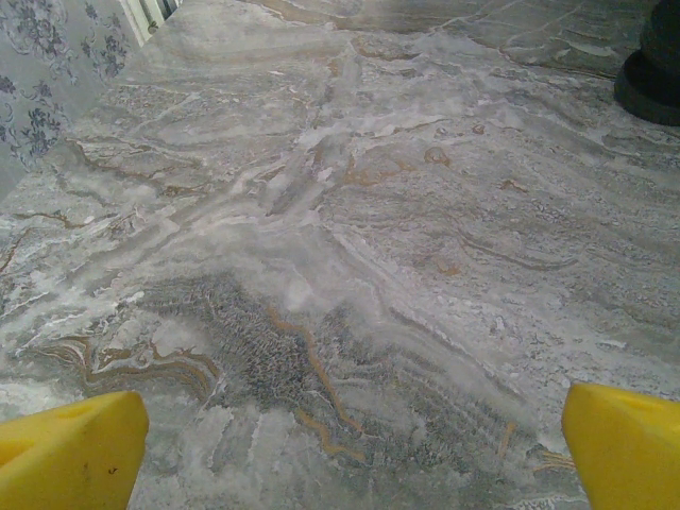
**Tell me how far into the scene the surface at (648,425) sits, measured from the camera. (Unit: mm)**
69 mm

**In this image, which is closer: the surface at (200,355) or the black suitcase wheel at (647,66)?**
The surface at (200,355)

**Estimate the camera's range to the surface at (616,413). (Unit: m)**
0.075 m

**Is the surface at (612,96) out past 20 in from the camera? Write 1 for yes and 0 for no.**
0

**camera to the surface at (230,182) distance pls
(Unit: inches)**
8.9 in

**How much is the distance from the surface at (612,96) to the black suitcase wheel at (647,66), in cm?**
2.8 cm

